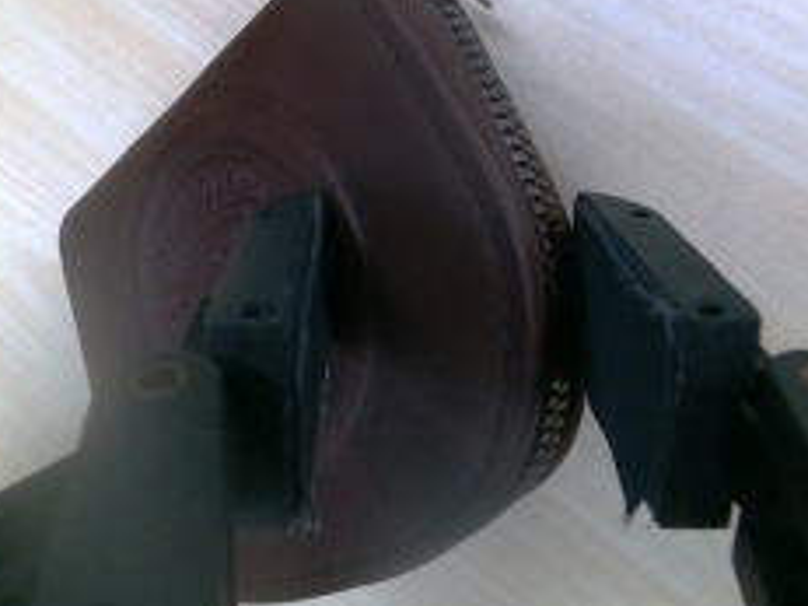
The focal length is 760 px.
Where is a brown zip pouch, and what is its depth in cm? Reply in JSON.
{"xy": [348, 106], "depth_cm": 10.9}
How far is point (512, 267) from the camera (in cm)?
9.4
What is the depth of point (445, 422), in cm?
10.3
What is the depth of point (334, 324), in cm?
11.3
